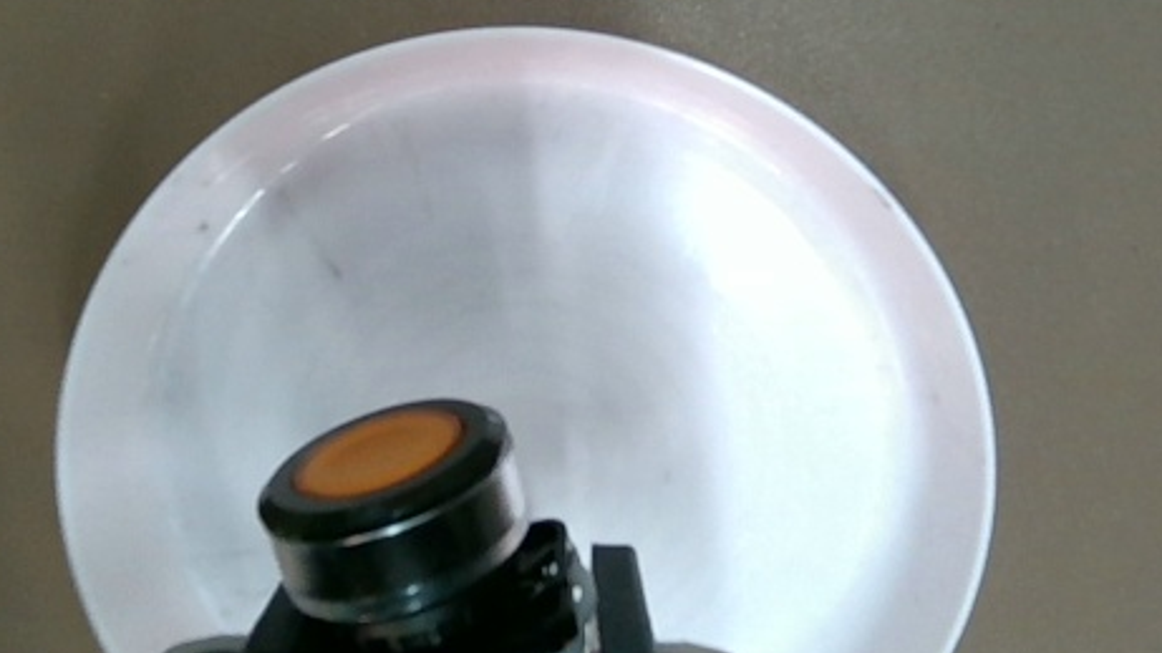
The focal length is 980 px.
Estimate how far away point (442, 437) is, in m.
0.137
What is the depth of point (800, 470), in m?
0.203
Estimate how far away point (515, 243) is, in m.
0.196
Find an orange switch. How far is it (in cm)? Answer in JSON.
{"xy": [399, 510], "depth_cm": 12.1}
